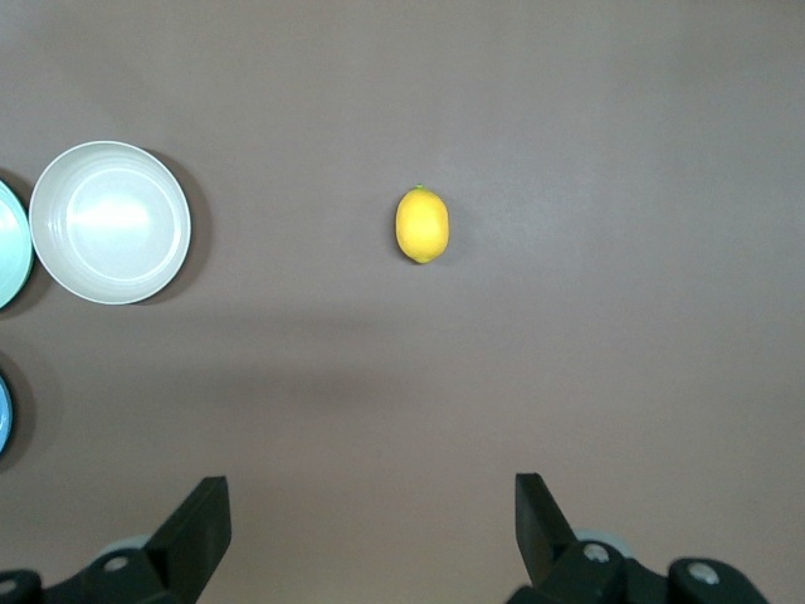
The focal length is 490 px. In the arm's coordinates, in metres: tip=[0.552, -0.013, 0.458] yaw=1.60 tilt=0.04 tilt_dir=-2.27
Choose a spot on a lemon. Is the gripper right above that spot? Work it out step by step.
Lemon: at (423, 225)
Going straight down, the gripper lands at: (404, 318)
Error right in the picture ≈ 0.024 m
Error up in the picture ≈ 0.111 m
Picture right, in the arm's axes = (cos(yaw), sin(yaw)) = (cos(1.60), sin(1.60)) = (-0.029, 1.000)
Picture up, in the arm's axes = (-sin(yaw), cos(yaw)) = (-1.000, -0.029)
Move = error right × picture right + error up × picture up = 0.024 × (-0.029, 1.000) + 0.111 × (-1.000, -0.029) = (-0.112, 0.021) m
Target = tip + move = (0.552, -0.013) + (-0.112, 0.021) = (0.440, 0.008) m
Distance to move = √((-0.112)² + 0.021²) = 0.114 m
Lined up (within 0.02 m)? 0.114 ≥ 0.02, so no
